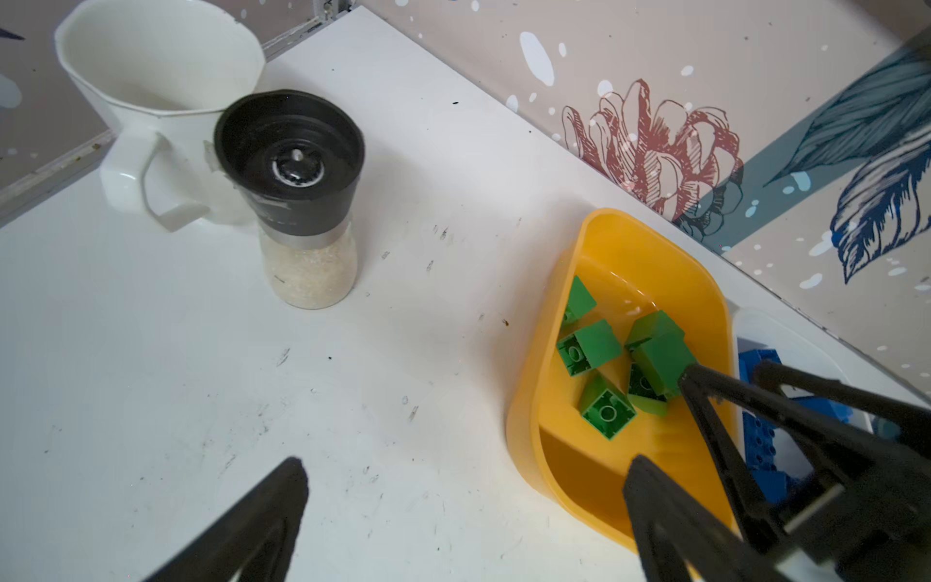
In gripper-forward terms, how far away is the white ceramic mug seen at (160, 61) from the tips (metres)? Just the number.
0.169
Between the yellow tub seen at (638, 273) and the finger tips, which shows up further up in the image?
the yellow tub seen at (638, 273)
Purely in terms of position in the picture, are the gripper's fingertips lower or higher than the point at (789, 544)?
higher
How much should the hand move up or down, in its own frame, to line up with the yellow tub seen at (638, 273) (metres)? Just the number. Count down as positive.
0.059
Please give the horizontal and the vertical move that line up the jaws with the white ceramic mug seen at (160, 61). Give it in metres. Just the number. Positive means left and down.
[0.177, -0.111]
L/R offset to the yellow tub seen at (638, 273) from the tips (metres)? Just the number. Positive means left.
-0.189
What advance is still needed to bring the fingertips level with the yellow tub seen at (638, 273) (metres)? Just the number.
0.251
